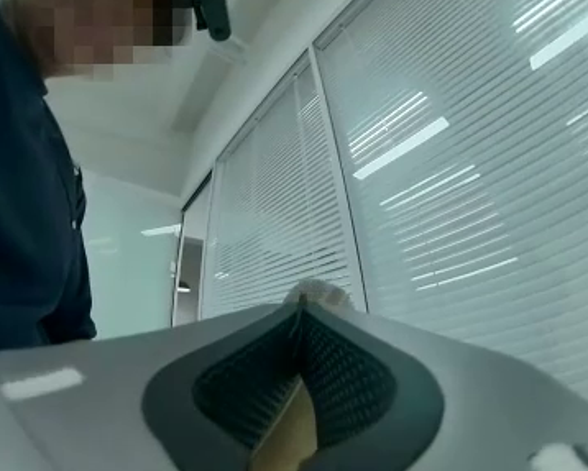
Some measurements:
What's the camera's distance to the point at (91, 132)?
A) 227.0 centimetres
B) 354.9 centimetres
A

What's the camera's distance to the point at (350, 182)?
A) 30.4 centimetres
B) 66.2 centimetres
B

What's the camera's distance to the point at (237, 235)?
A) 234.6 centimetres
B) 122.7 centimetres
B

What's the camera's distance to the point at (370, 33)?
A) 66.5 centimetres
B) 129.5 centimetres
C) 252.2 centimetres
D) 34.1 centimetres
A

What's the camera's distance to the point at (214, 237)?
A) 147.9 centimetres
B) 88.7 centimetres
A

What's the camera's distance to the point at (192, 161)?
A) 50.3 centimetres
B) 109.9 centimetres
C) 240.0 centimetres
C

